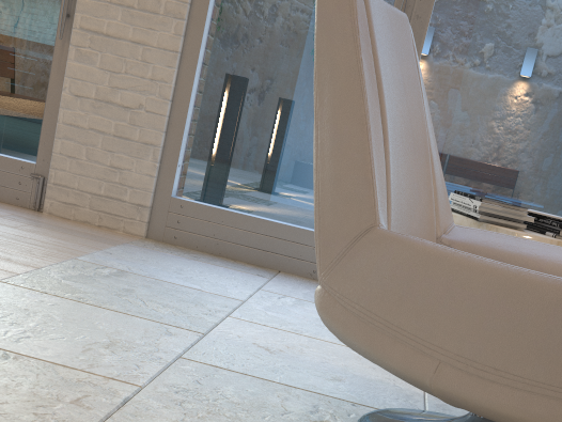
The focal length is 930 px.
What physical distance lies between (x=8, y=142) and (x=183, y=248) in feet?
3.48

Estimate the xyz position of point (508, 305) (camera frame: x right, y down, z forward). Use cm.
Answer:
(42, 17, 172)

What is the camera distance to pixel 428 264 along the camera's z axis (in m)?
1.85

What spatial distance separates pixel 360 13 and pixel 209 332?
1.19 m

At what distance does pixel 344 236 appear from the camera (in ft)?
6.63

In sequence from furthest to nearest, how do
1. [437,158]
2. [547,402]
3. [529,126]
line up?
[529,126]
[437,158]
[547,402]

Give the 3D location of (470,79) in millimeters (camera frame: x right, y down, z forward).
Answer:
(863, -583, 4470)

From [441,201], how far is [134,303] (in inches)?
44.3

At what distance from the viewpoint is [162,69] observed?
456 centimetres

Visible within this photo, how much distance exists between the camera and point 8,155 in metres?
4.79

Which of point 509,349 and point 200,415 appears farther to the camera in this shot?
point 200,415

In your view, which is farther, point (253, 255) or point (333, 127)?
point (253, 255)

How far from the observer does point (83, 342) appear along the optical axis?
8.11 ft

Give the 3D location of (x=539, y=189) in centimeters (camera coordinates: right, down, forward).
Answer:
(119, -9, 445)

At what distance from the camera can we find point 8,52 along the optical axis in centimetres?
476

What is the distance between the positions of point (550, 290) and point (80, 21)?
3.40 meters

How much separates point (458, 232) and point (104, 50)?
8.43 ft

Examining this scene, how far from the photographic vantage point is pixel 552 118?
443 centimetres

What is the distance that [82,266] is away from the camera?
11.6ft

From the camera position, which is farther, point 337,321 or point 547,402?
point 337,321

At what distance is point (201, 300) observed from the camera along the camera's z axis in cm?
340

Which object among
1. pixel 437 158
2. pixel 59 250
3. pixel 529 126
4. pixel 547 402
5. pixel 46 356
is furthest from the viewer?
pixel 529 126

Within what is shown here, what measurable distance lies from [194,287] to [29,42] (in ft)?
5.97
